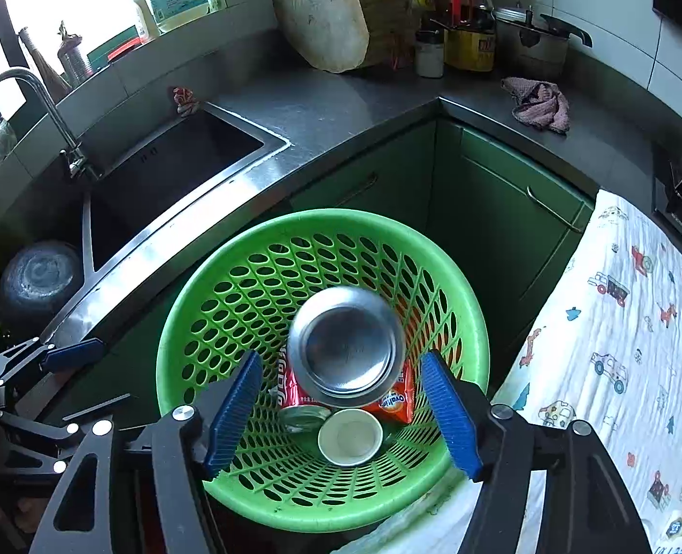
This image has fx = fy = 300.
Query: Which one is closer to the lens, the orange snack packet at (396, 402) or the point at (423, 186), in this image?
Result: The orange snack packet at (396, 402) is in front.
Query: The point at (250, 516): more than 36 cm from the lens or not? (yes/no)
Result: No
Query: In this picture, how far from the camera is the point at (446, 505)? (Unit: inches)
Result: The camera is 5.9 in from the point at (446, 505).
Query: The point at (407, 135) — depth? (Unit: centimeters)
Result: 47.9 cm, roughly.
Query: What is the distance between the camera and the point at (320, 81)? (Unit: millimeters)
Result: 549 mm from the camera.
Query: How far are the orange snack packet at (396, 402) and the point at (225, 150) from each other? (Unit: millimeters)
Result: Roughly 602 mm in a straight line.
